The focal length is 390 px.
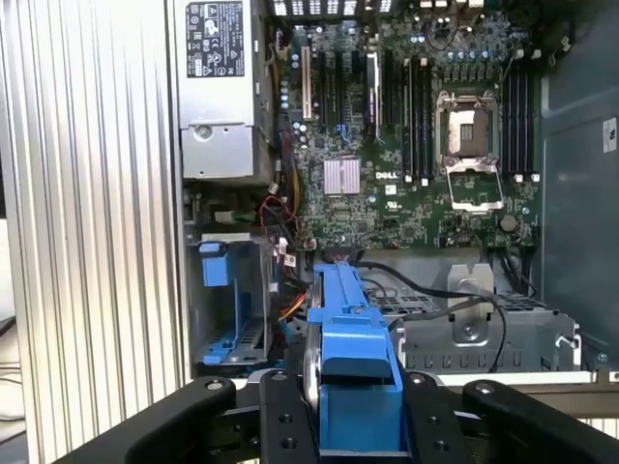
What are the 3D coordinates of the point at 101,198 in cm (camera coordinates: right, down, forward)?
(-28.8, -5.4, 52.7)

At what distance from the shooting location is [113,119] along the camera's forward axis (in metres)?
0.519

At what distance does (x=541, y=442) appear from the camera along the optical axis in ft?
0.290

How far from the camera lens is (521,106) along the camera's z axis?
0.482m

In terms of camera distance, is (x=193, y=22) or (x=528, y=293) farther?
(x=528, y=293)

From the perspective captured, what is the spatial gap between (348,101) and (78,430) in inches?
23.27

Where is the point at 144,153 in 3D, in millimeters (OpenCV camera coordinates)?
(-225, -115, 522)

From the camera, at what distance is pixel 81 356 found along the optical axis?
538 millimetres

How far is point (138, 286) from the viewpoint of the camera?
53.3 centimetres

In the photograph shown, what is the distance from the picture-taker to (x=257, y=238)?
36.8 cm

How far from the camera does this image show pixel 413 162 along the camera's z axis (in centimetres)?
48.6

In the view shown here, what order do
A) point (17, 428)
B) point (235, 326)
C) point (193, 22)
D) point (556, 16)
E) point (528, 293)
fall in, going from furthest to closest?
1. point (17, 428)
2. point (528, 293)
3. point (556, 16)
4. point (235, 326)
5. point (193, 22)

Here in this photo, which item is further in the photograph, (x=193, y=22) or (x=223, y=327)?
(x=223, y=327)

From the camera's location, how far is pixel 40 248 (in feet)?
1.758

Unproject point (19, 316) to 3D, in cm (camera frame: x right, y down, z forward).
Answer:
(-41.4, 11.3, 54.1)

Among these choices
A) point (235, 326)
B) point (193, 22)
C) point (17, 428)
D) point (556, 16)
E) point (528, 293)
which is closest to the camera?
point (193, 22)

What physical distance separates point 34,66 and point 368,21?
0.452 meters

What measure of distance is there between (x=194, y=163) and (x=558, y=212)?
1.373ft

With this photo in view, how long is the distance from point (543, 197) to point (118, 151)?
567 millimetres

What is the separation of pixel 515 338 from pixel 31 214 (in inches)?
25.36

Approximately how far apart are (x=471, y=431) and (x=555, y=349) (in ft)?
1.136

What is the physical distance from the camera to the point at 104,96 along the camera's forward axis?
1.694 ft

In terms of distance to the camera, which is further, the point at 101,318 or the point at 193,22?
the point at 101,318
